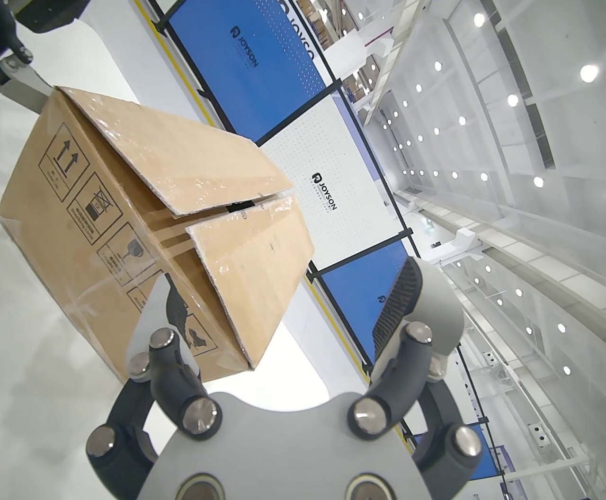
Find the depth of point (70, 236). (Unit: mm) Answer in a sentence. Point (70, 236) appears at a camera distance of 167 mm.
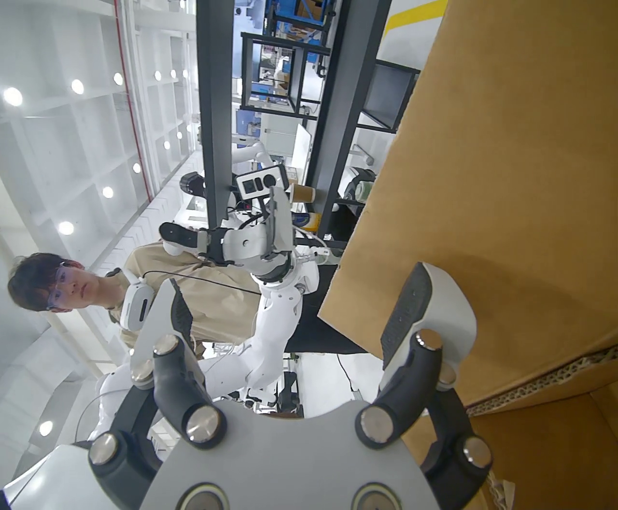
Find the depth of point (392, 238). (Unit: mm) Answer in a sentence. Point (392, 238) appears at a camera distance of 116 mm.
